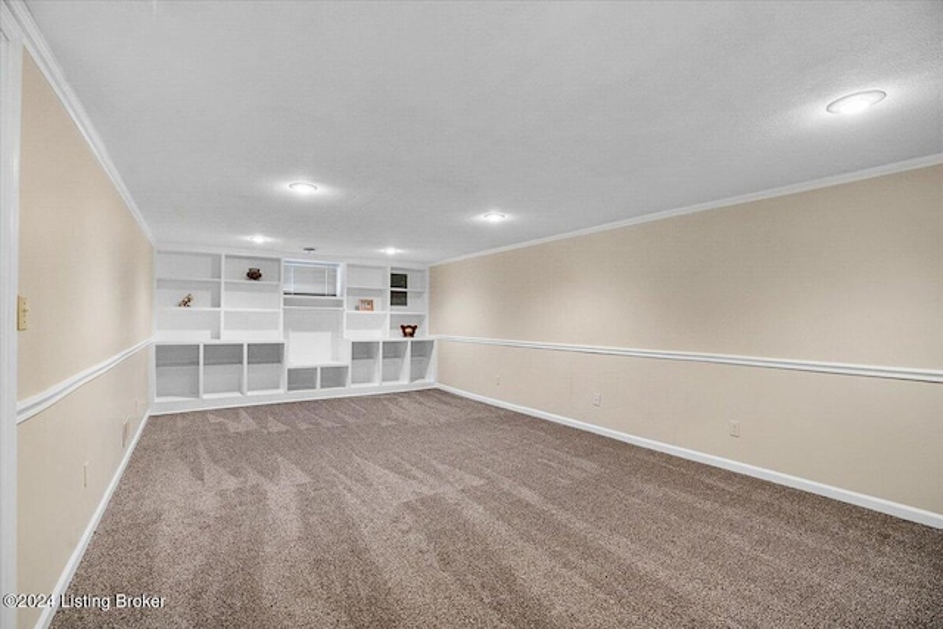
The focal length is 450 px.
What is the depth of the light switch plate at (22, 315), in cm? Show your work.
Opposite edges: (22, 295), (21, 331)
Physical size ≈ 11.7 cm
Apparent size = √((22 - 21)² + (331 - 295)²) = 36 px
Distance from the camera = focal length × physical size / apparent size = 450 × 11.7 / 36 = 146.2 cm
